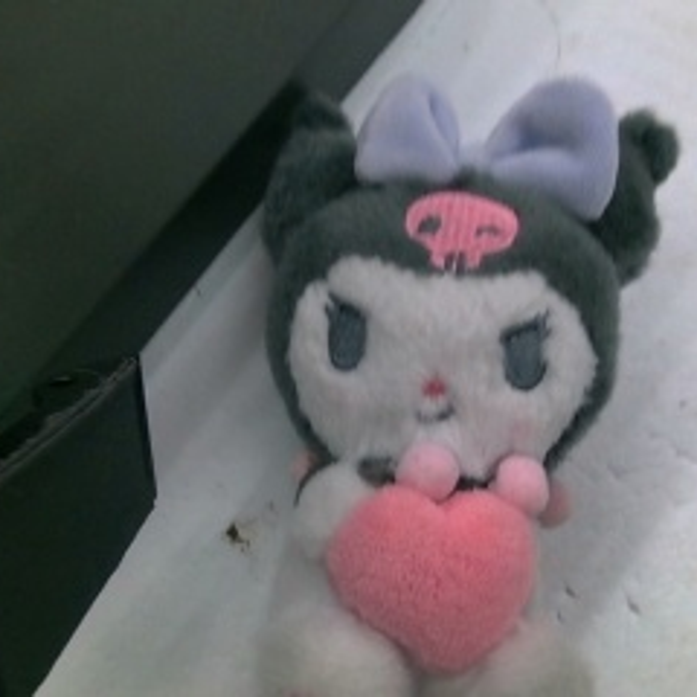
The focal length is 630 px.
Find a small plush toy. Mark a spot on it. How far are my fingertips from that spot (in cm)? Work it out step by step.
Where the fingertips would meet: pixel (440, 390), depth ≈ 11.4 cm
Small plush toy: pixel (457, 251), depth ≈ 10.2 cm
Ahead = object depth - fingertip depth = 10.2 - 11.4 = -1.2 cm
Right of the fingertips ≈ 0.2 cm
Down from the fingertips ≈ -2.3 cm
Distance = √(ahead² + right² + down²) = √((-1.2)² + 0.2² + (-2.3)²) = 2.6 cm
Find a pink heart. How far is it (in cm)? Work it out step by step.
Pixel: (431, 561)
Opposite edges: (363, 503), (515, 623)
Span in pixels = √((515 - 363)² + (623 - 503)²) = 194 px
Physical span ≈ 2.7 cm
Distance from the camera = focal length · physical span / span in pixels = 630 · 2.7 / 194 = 8.8 cm
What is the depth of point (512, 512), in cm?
9.4
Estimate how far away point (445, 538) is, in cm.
8.8
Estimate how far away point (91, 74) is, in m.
0.165
